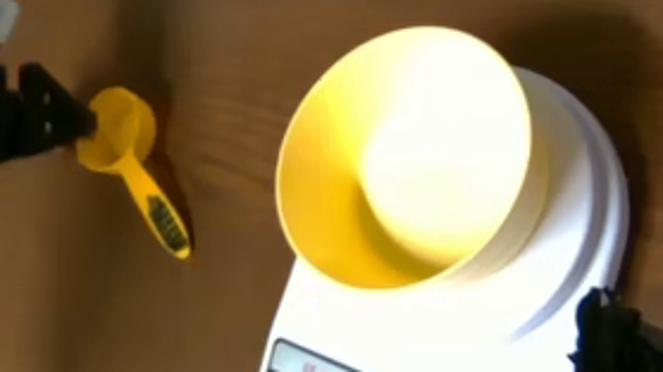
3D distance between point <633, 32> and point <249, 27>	10.2 in
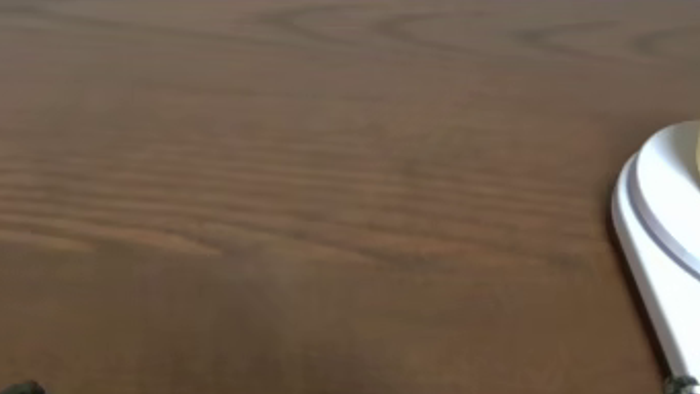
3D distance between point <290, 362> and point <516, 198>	6.4 in
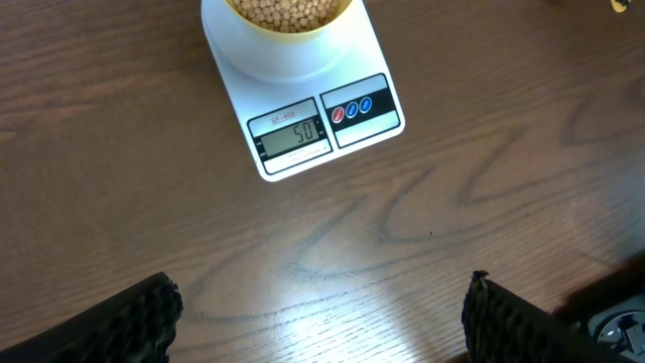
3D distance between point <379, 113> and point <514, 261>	8.5 in
